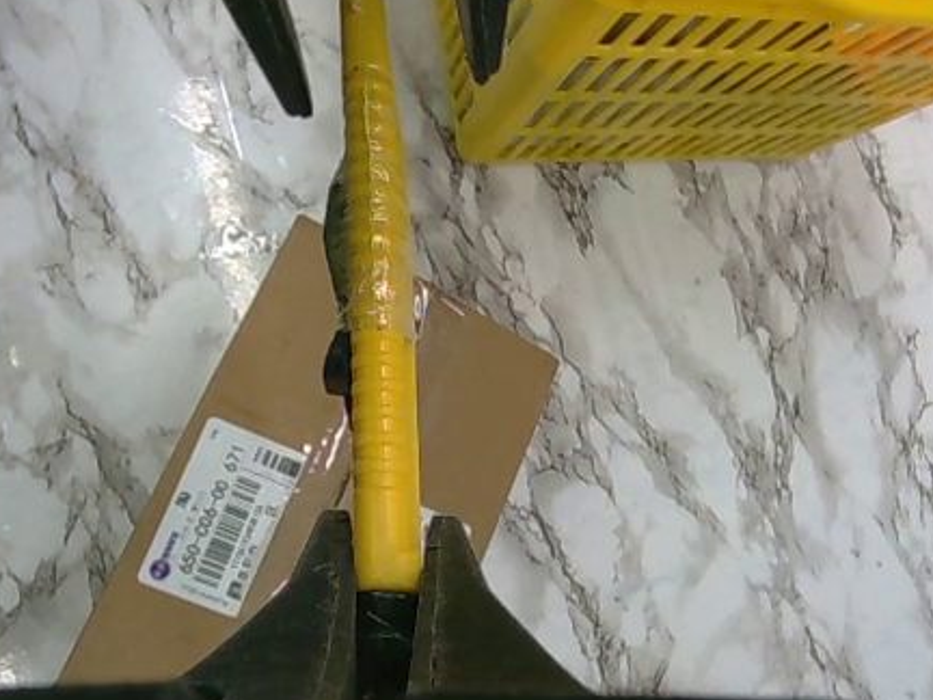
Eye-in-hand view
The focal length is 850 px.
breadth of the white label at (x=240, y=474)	1.7 inches
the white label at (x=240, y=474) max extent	3.0 inches
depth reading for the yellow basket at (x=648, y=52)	14.4 inches
